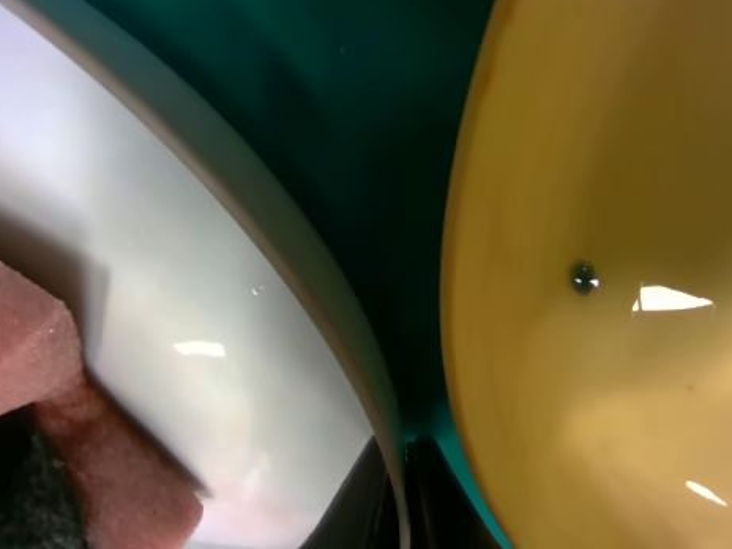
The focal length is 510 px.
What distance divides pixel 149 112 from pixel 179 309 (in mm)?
40

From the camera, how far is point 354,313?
3.46 inches

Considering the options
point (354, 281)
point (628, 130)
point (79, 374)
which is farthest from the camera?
point (79, 374)

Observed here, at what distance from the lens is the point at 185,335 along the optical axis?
0.107 m

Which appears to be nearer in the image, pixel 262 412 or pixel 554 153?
pixel 554 153

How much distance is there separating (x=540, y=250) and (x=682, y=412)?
36 millimetres

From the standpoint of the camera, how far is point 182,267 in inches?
3.87

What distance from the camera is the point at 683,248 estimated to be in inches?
2.65

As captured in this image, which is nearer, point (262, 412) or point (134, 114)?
point (134, 114)

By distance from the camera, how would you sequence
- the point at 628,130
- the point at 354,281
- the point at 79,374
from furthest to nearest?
the point at 79,374, the point at 354,281, the point at 628,130

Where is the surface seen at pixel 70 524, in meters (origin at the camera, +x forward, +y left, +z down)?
(0.115, 0.064, 0.055)

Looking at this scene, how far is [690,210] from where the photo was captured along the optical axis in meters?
0.065

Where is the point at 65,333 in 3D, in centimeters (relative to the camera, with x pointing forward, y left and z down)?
(10.8, 6.1, 1.2)

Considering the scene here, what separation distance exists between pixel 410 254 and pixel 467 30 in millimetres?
34

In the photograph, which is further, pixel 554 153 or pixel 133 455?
pixel 133 455

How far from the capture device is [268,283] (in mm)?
94

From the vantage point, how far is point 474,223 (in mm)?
74

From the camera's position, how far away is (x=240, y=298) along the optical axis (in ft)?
0.321

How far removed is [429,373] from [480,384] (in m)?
0.013

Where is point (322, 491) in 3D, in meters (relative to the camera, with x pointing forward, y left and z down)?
(0.120, 0.010, 0.051)

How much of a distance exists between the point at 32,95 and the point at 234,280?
1.75 inches

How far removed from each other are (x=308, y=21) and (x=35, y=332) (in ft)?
0.259

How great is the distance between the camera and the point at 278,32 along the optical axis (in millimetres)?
71
